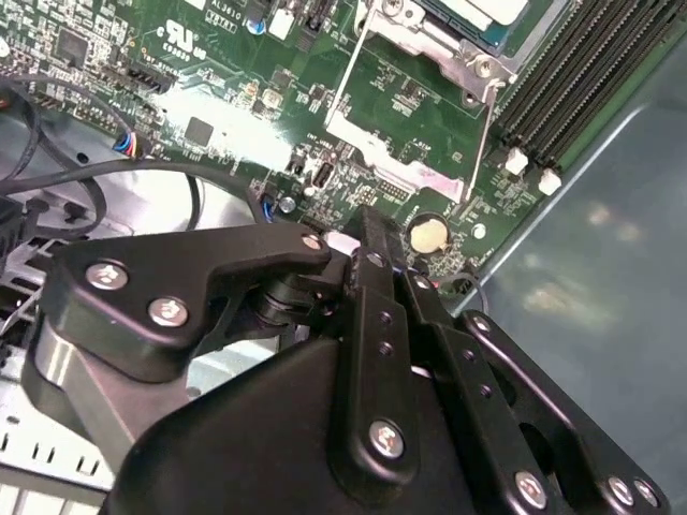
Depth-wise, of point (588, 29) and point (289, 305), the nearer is point (289, 305).
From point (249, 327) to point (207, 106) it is 128 millimeters.
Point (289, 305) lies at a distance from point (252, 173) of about 118 millimeters.
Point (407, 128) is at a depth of 199 millimeters.
